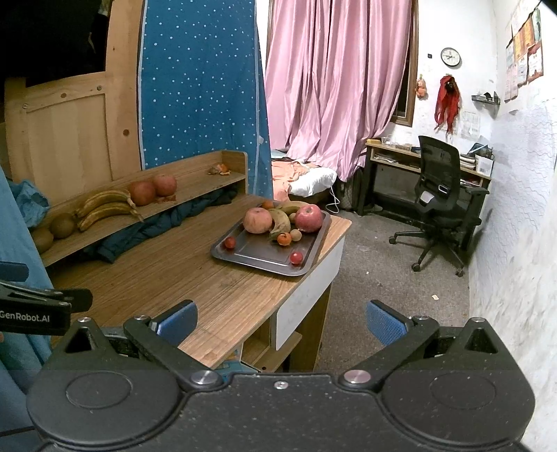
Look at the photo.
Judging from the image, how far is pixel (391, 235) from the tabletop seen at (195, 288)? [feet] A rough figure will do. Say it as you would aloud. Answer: seven feet
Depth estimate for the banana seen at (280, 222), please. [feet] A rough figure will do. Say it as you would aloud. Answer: two feet
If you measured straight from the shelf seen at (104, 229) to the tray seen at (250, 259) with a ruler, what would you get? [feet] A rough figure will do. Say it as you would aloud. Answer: one foot
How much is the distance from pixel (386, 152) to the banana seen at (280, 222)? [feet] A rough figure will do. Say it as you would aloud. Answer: seven feet
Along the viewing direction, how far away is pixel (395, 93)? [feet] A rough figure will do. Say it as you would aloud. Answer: seven feet
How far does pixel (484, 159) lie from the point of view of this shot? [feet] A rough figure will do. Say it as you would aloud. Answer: five feet
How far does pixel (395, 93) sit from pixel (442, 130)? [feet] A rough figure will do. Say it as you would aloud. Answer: two feet
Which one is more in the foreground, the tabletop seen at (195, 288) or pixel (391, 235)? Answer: the tabletop seen at (195, 288)
